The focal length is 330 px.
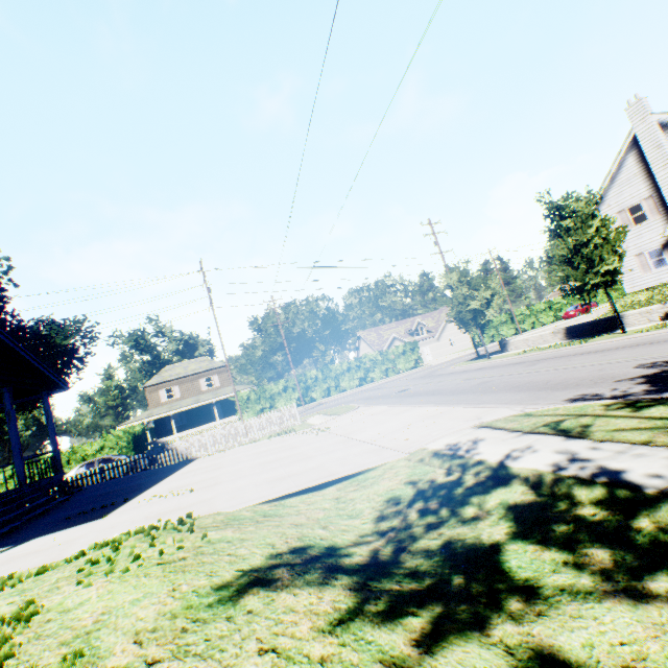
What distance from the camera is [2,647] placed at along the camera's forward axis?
274 centimetres

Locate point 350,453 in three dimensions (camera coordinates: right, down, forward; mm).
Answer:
(424, 3134, 8758)

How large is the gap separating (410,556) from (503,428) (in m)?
4.12

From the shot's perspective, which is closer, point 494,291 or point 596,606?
point 596,606

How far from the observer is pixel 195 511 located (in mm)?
6559

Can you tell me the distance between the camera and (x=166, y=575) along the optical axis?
11.0 feet

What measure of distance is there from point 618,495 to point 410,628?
2.65 metres

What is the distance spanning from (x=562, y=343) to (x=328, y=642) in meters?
20.6

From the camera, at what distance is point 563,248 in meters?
16.3

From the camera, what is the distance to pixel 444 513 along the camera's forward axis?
14.4 ft

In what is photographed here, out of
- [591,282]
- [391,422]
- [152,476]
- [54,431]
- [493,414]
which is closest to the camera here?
[493,414]

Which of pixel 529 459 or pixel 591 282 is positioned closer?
pixel 529 459

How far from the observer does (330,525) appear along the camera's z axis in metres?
4.64

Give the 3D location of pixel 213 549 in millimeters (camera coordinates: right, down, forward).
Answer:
(-1389, 2483, 3848)

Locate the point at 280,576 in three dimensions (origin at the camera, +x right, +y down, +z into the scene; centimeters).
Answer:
(-50, 227, 313)

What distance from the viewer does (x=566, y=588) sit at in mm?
2635

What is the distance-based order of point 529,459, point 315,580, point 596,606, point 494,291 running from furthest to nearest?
point 494,291, point 529,459, point 315,580, point 596,606

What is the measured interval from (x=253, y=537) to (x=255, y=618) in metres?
1.70

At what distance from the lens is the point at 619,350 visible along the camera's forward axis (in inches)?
470

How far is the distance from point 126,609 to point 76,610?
1.98 feet

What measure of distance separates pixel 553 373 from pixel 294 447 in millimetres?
9270

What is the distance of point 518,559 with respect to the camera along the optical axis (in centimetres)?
311

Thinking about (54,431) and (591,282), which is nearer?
(54,431)
